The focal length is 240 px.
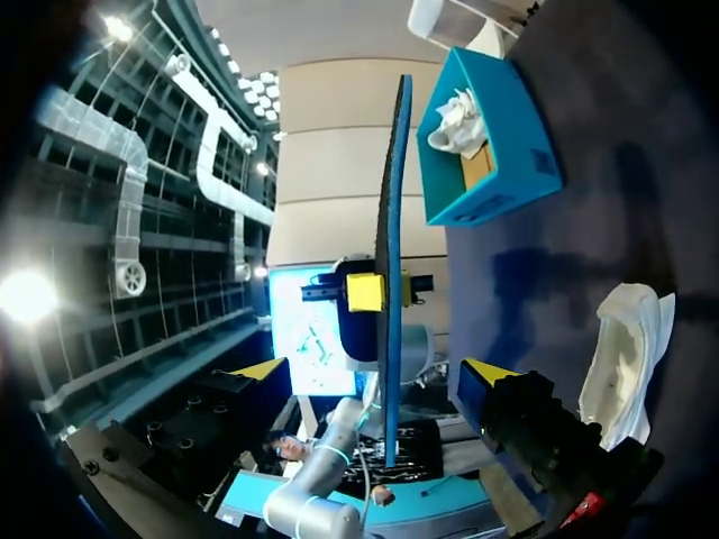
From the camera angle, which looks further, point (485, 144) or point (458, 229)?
point (458, 229)

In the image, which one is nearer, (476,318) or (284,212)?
(476,318)

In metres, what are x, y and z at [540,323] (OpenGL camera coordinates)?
(0.311, -0.090, -0.361)

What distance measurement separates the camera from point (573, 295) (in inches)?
10.90

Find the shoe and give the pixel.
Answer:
[624, 349]

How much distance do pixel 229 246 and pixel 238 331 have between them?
6.850ft

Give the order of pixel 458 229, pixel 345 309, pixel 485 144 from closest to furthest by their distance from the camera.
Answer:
1. pixel 345 309
2. pixel 485 144
3. pixel 458 229

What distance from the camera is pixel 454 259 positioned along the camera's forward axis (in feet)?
2.595

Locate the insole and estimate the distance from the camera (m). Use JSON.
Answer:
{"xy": [393, 246], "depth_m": 0.107}

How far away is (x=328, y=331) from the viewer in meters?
1.747

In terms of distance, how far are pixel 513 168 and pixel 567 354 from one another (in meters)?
0.306

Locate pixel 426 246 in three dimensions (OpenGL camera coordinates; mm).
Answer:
(430, 252, -1971)

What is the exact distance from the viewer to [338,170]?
6.850 ft

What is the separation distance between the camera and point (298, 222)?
1.990 meters

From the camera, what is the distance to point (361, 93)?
71.80 inches

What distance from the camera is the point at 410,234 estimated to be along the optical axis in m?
1.997

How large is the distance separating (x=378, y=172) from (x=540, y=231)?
6.596 feet

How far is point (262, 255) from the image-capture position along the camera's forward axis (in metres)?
5.674

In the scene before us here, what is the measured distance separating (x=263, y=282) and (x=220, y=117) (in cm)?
423.0
